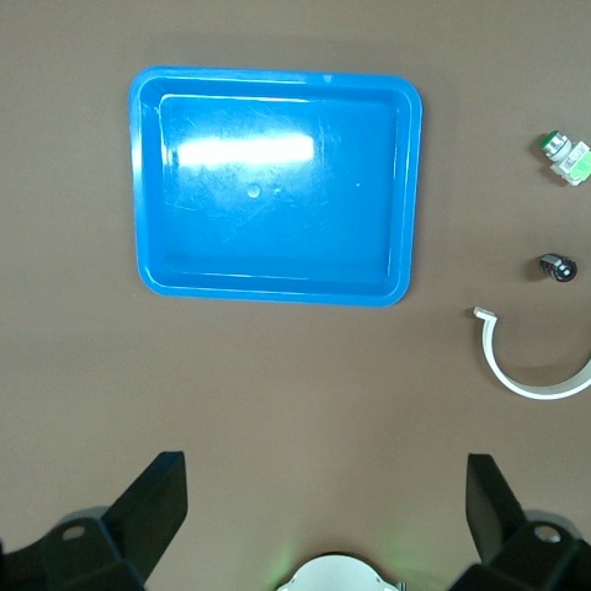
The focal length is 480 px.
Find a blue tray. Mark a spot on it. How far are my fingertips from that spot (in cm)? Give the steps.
Where the fingertips would meet: at (326, 481), depth ≈ 16.4 cm
Blue tray: at (276, 177), depth ≈ 58.0 cm
Ahead = object depth - fingertip depth = 58.0 - 16.4 = 41.6 cm
Right of the fingertips ≈ -8.6 cm
Down from the fingertips ≈ -21.2 cm
Distance = sqrt(ahead^2 + right^2 + down^2) = sqrt(41.6^2 + (-8.6)^2 + (-21.2)^2) = 47.5 cm
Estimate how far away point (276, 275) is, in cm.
60.7
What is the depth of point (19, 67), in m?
0.557
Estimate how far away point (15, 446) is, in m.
0.671
